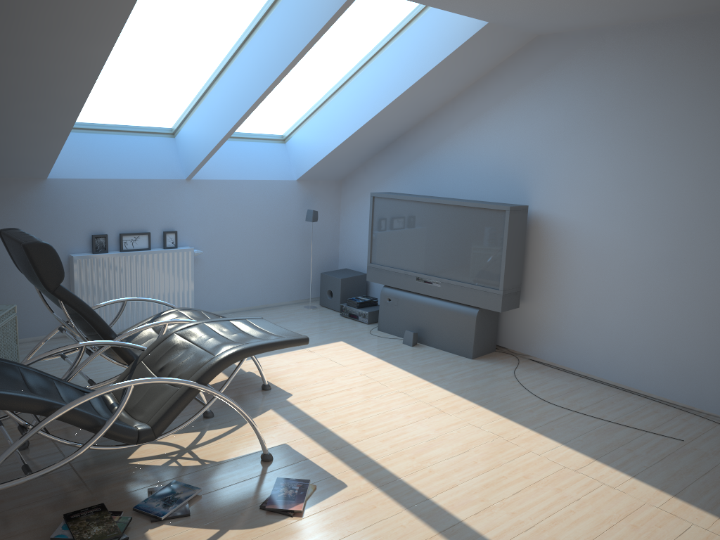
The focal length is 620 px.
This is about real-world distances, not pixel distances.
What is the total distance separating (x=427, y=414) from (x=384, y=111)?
3117 mm

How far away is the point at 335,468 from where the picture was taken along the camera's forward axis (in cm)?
369

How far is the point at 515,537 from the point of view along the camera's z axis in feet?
10.1

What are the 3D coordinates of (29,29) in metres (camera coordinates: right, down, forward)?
(-1.98, -1.44, 3.75)

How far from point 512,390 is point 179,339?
2.70 metres

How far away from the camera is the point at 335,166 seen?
7.30m

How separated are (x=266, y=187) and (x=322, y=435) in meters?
3.73

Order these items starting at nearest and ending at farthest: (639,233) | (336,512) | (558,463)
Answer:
(336,512) → (558,463) → (639,233)

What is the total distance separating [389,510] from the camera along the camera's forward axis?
3.28 m

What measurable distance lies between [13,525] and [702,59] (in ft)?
17.1

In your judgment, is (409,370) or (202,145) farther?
(202,145)

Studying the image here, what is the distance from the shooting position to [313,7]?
4586mm

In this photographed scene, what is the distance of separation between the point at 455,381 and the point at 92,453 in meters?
2.83

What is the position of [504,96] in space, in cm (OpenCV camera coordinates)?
(136, -163, 585)

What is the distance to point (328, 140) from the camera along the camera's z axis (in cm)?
683

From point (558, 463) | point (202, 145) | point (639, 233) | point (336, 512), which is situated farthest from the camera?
point (202, 145)

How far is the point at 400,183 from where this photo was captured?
276 inches

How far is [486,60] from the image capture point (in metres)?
5.72

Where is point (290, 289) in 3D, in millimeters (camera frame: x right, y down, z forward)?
(-850, 235, 7574)

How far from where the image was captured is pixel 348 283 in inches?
288

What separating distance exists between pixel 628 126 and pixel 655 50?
0.58 m

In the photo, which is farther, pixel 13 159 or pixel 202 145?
pixel 202 145

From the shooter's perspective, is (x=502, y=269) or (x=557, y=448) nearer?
(x=557, y=448)
